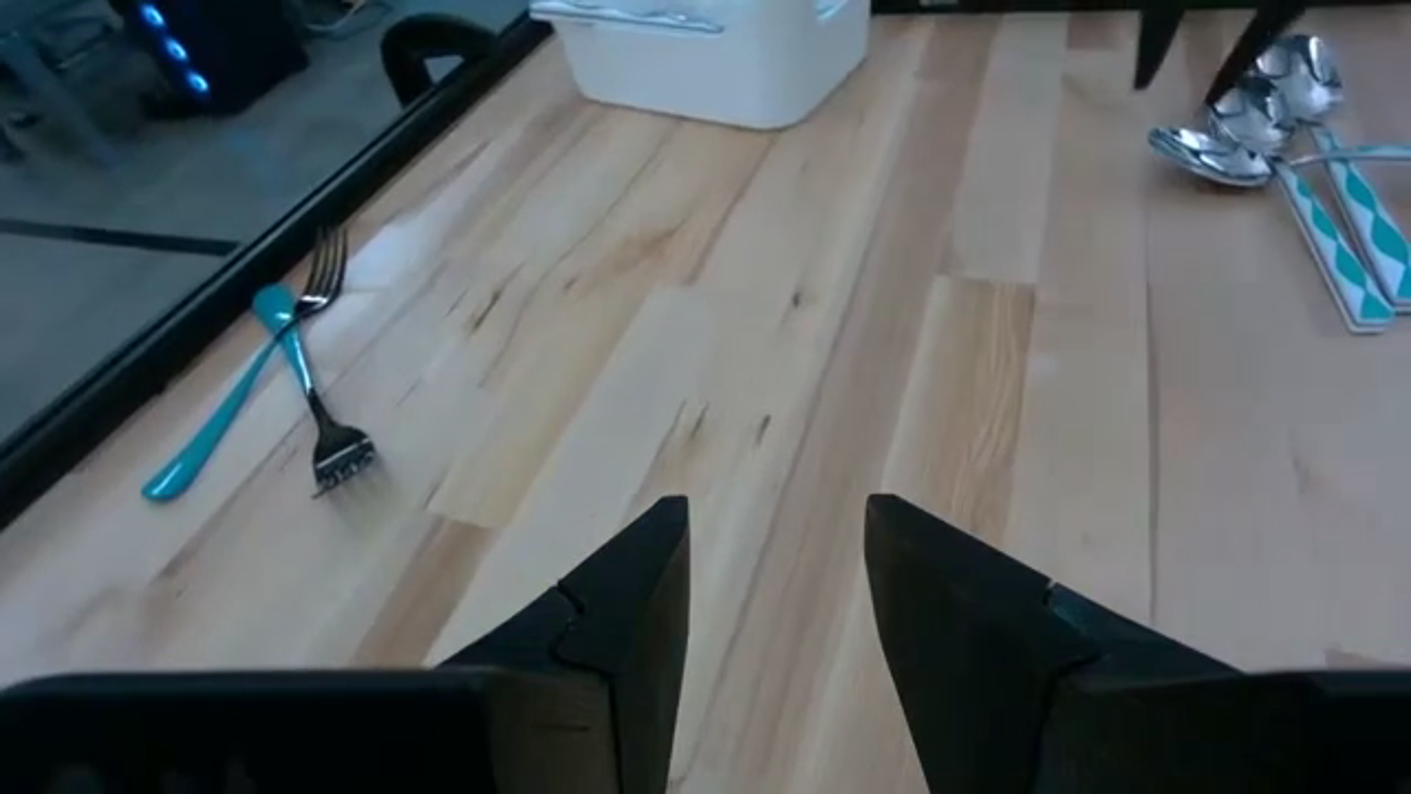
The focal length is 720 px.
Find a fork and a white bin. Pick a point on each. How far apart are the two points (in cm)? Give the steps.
Fork: at (168, 484), depth ≈ 31.3 cm
White bin: at (741, 69), depth ≈ 41.7 cm
Offset in the image plane ≈ 34.7 cm
Depth offset = 41.7 − 31.3 = 10.4 cm
Total distance = √(offset in the image plane² + depth offset²) = √(34.7² + 10.4²) = 36.2 cm
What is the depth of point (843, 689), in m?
0.22
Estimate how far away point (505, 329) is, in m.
0.35
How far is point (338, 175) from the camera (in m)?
0.46
